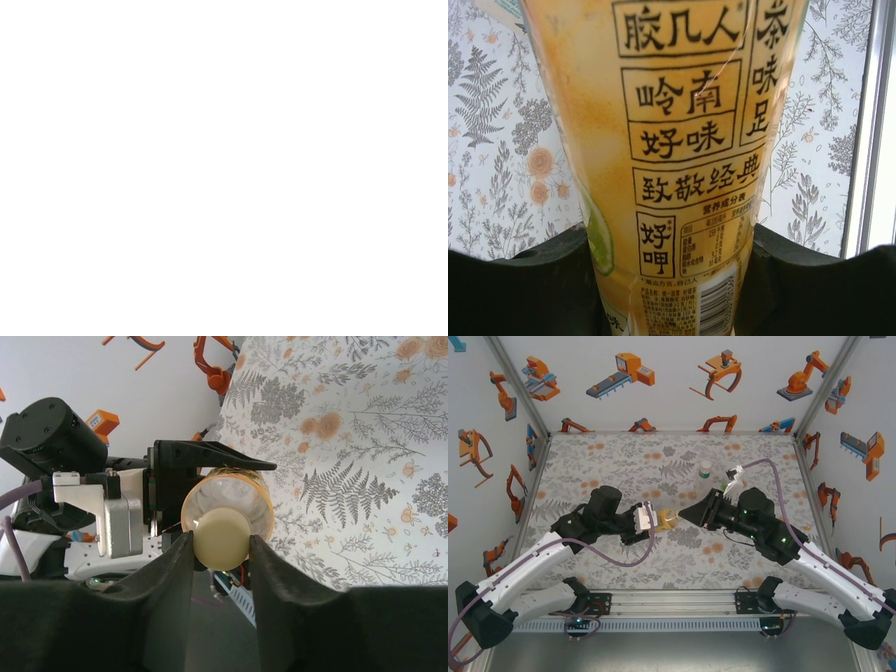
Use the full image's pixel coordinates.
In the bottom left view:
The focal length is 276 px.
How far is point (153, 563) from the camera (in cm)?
9.9
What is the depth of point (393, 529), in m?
0.35
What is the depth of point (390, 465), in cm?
36.8
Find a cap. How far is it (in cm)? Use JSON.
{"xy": [223, 538], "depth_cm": 14.3}
